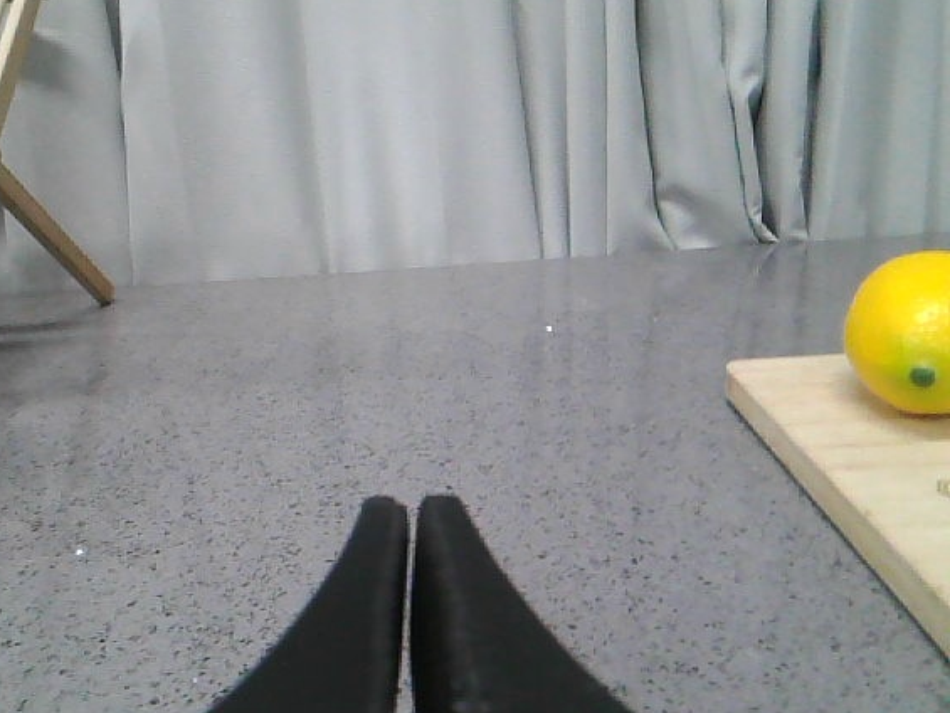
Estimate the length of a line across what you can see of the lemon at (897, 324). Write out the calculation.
Physical span ≈ 6.7 cm
Endpoints: (897, 258), (897, 409)
Span in pixels = 409 − 258 = 151 px
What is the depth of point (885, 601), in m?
0.270
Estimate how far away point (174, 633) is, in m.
0.281
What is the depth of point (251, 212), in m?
0.746
